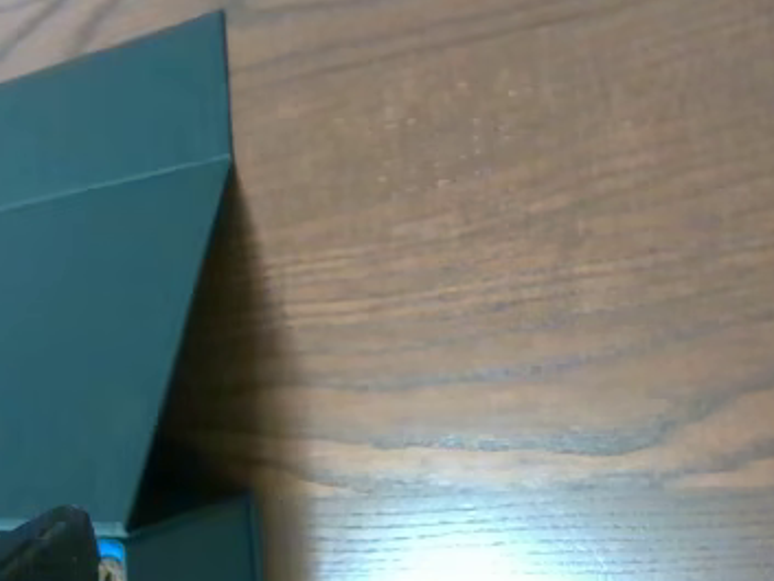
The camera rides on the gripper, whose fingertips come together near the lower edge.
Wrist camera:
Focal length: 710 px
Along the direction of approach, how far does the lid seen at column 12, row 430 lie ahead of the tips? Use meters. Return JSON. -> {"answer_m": 0.198}
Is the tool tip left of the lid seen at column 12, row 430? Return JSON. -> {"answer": false}
